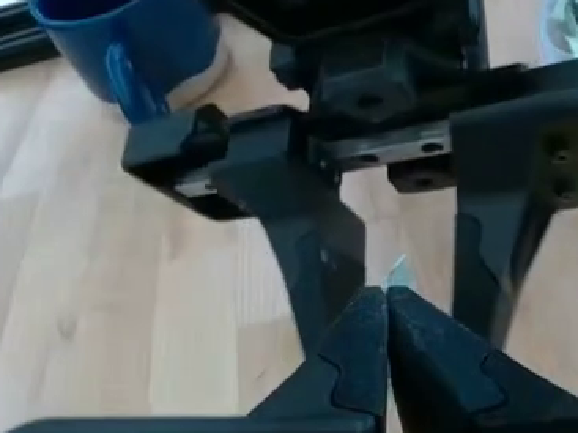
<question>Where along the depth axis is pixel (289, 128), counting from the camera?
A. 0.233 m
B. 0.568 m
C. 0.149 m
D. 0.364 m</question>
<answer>C.</answer>
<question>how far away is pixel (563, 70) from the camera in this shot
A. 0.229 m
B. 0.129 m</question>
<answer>B.</answer>
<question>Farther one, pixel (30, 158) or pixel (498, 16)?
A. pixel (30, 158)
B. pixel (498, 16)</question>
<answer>A.</answer>
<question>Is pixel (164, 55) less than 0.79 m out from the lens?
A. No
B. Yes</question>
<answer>B.</answer>
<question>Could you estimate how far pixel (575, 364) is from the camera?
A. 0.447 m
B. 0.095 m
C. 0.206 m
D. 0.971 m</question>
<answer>C.</answer>
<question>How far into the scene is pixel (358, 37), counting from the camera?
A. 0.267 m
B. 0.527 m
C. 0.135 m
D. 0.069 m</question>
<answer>C.</answer>
